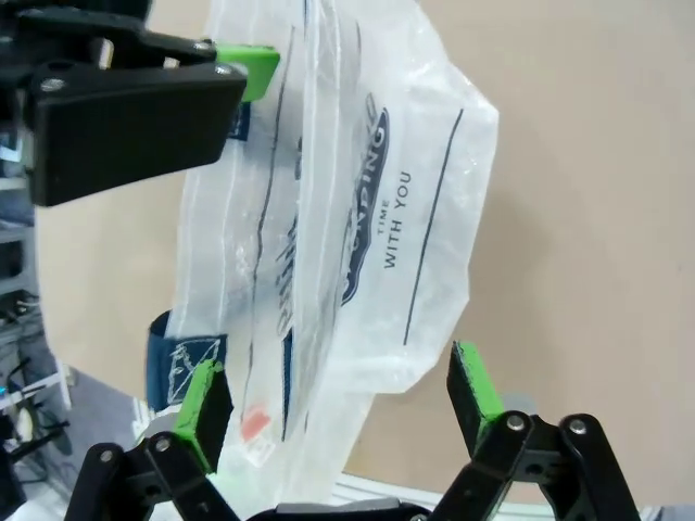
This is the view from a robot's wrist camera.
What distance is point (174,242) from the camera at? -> 438 millimeters
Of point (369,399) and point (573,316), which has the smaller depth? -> point (573,316)
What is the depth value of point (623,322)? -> 308 millimeters
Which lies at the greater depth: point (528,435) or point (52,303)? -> point (52,303)
